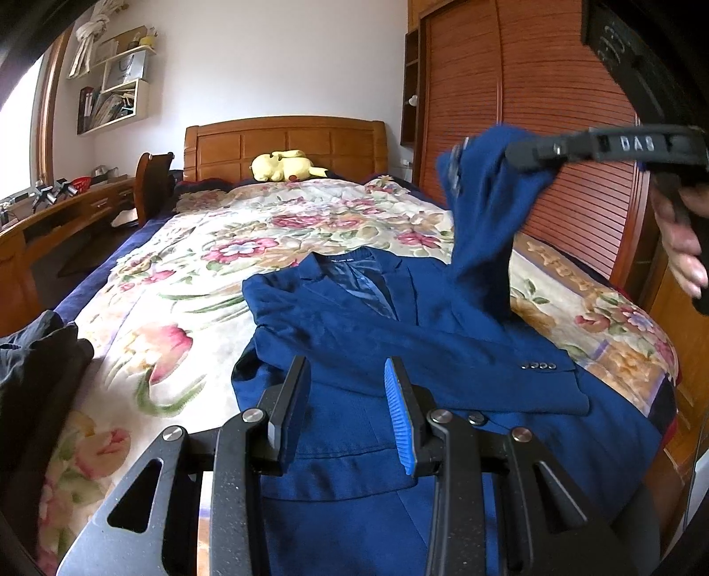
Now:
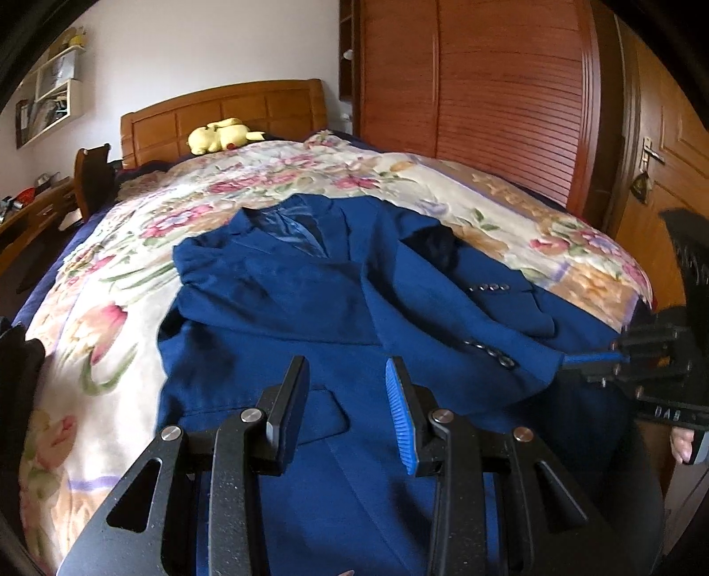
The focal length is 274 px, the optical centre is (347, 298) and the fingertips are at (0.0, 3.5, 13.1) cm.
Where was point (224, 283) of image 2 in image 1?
[301, 333]
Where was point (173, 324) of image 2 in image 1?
[249, 365]
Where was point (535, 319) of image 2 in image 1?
[574, 398]
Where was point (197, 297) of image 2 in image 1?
[275, 342]
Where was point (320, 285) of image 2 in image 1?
[392, 348]
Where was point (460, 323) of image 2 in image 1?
[506, 395]
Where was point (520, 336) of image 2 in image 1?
[558, 412]
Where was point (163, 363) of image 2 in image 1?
[237, 403]
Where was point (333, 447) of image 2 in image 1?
[404, 499]
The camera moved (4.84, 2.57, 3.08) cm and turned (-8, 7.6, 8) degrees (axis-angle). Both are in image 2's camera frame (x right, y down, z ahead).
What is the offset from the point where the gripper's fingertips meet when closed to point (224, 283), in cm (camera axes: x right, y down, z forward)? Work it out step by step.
Match in image 1: (301, 333)
Lens distortion: too large to triangulate
Estimated depth ≈ 30.6 cm
Right of the camera ≈ -14.8 cm
Down from the camera ≈ -1.8 cm
Offset = (right, down, depth) − fingertips = (-14.8, -1.8, 30.6) − (0.0, 3.5, 13.1) = (-14.8, -5.3, 17.5) cm
Between the fingers? no
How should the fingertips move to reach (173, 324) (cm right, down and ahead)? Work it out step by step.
Match in image 1: (249, 365)
Lens distortion: too large to triangulate
Estimated depth ≈ 25.7 cm
Right of the camera ≈ -19.1 cm
Down from the camera ≈ 2.9 cm
Offset = (right, down, depth) − fingertips = (-19.1, 2.9, 25.7) − (0.0, 3.5, 13.1) = (-19.1, -0.6, 12.6) cm
Between the fingers? no
